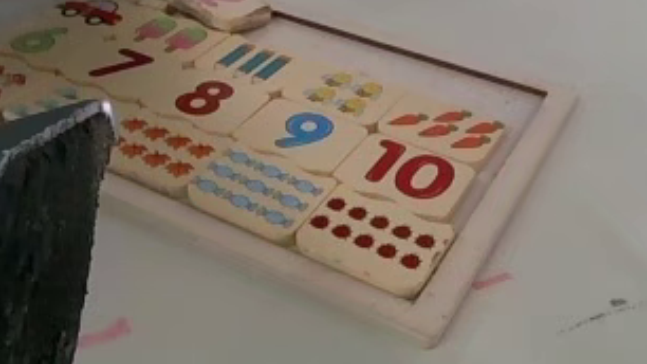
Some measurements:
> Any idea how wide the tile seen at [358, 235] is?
The width across the tile seen at [358, 235] works out to 0.036 metres.
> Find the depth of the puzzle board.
The distance between the camera and the puzzle board comes out to 0.217 metres.
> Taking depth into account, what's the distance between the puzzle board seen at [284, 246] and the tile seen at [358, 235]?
The actual distance between the puzzle board seen at [284, 246] and the tile seen at [358, 235] is close to 0.020 metres.
